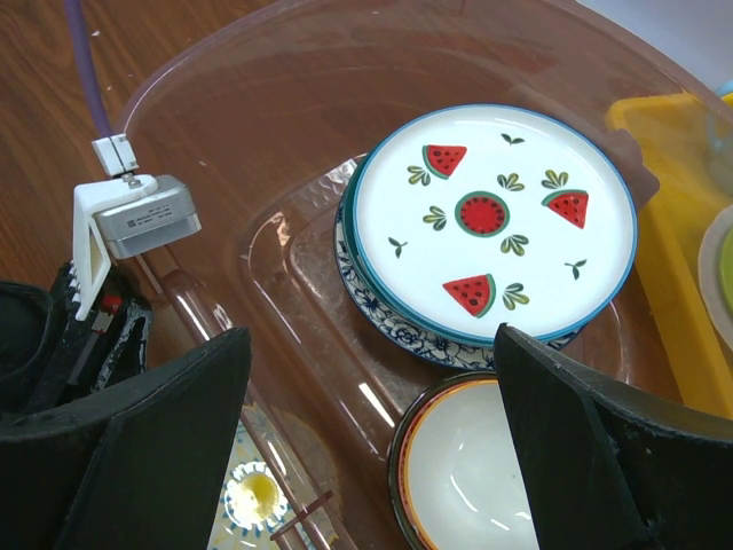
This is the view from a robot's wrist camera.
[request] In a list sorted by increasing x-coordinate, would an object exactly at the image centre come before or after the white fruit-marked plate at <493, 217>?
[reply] Before
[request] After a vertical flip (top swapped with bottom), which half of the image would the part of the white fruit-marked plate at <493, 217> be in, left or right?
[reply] Right
